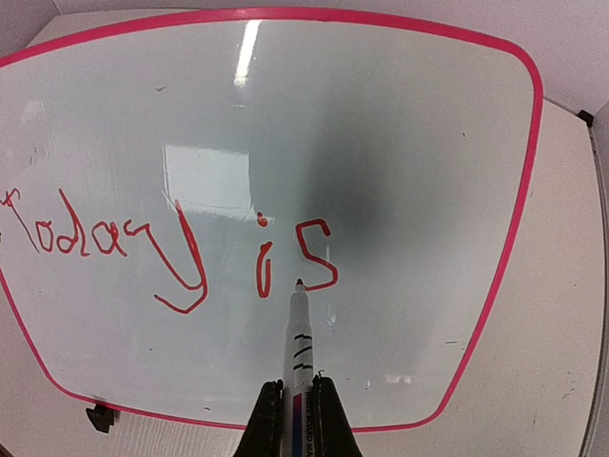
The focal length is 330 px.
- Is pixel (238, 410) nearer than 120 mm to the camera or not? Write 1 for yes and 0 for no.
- 0
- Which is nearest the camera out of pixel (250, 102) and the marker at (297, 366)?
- The marker at (297, 366)
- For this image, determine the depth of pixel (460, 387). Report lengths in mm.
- 256 mm
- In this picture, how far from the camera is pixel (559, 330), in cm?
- 27.0 cm
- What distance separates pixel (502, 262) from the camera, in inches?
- 6.6 in
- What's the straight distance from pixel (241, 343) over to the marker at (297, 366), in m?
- 0.105 m
